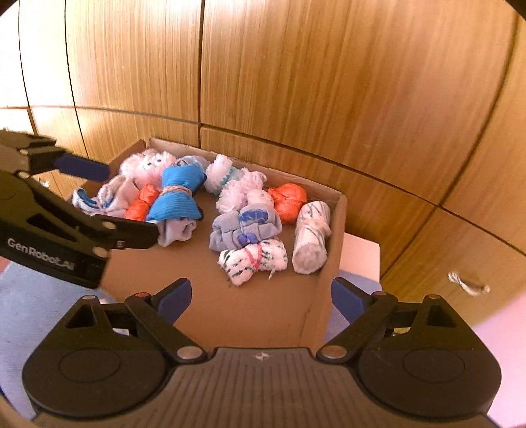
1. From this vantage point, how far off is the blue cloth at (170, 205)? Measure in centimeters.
24.0 centimeters
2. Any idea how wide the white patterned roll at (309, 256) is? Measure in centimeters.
3.1 centimeters
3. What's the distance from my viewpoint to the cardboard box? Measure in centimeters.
23.0 centimeters
